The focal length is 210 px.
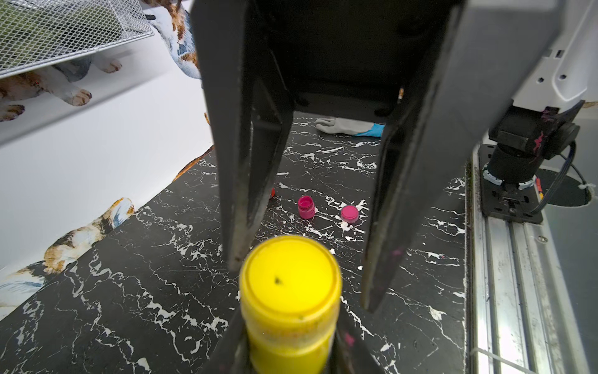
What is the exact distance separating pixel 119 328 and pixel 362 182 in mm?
504

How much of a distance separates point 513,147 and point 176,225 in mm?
659

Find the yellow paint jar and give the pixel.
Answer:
(287, 337)

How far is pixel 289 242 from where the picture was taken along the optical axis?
7.2 centimetres

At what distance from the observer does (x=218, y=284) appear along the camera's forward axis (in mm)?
357

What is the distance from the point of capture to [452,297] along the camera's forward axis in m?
0.282

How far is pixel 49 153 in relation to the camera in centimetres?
44.0

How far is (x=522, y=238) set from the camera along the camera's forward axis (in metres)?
0.317

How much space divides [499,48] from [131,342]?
46.9 cm

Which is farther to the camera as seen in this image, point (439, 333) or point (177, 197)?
point (177, 197)

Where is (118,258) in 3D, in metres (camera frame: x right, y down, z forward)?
(-0.367, 0.151, 0.440)

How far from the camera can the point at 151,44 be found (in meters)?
0.561

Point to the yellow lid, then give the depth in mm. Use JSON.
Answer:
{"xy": [289, 275], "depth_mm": 63}

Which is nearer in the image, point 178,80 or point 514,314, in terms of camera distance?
point 514,314

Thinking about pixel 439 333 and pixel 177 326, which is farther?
pixel 177 326

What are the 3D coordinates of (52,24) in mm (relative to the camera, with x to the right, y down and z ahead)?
(-390, -241, 338)

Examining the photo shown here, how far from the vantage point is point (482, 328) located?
253 millimetres

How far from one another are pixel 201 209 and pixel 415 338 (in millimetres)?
459

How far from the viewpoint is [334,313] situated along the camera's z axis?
6.2 cm
